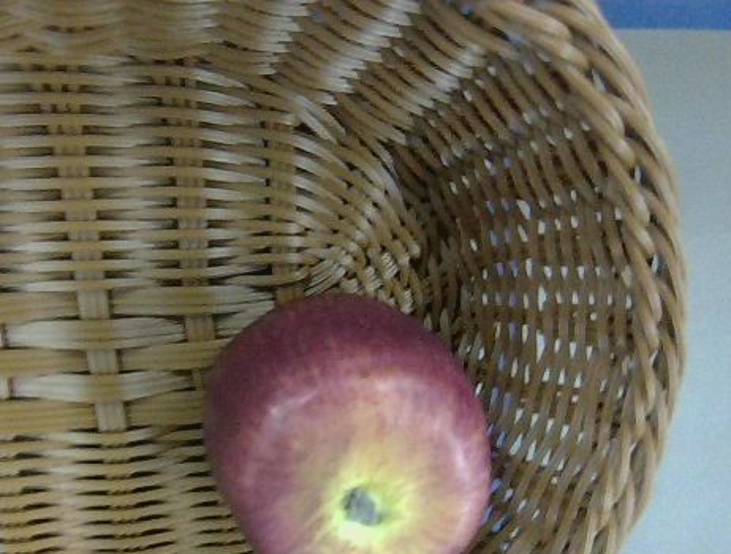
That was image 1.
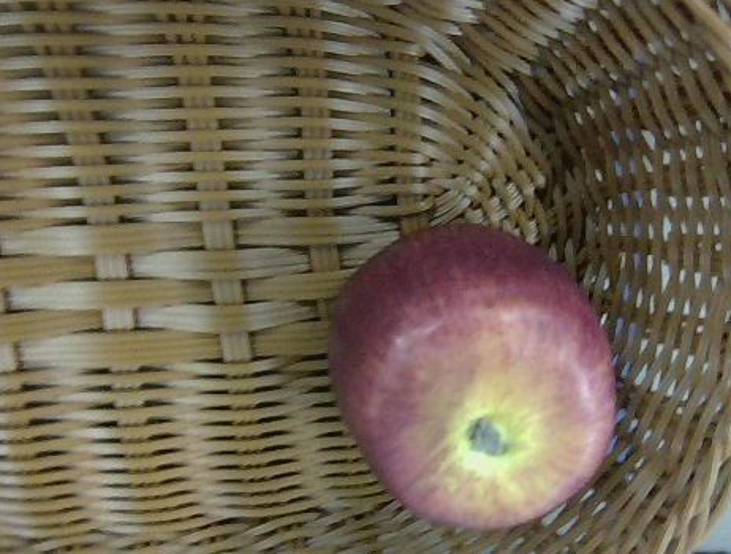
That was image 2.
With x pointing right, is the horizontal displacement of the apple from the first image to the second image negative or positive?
positive

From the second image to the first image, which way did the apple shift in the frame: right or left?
left

